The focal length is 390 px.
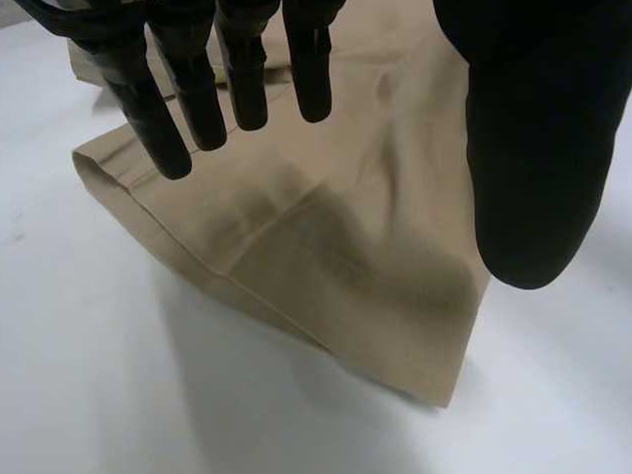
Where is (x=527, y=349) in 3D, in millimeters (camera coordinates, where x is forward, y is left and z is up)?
(196, -107, -57)

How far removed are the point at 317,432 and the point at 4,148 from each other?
1.206 ft

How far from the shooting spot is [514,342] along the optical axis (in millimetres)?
198

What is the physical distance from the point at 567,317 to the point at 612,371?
31 millimetres

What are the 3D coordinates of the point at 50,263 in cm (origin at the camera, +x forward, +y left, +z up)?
(25.5, 17.4, -1.7)

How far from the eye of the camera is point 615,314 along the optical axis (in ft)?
0.670

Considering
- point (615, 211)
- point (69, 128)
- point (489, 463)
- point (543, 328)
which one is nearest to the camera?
point (489, 463)

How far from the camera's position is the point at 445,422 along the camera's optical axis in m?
0.179

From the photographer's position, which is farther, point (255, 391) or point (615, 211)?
point (615, 211)

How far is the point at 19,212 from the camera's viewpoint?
28.6 centimetres

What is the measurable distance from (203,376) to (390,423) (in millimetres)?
96

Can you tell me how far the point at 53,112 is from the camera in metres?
0.388

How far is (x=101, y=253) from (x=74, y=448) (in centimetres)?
11.8

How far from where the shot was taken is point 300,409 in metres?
0.188

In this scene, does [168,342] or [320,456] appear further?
[168,342]

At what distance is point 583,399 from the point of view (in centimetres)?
18.1

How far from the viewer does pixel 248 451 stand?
179mm
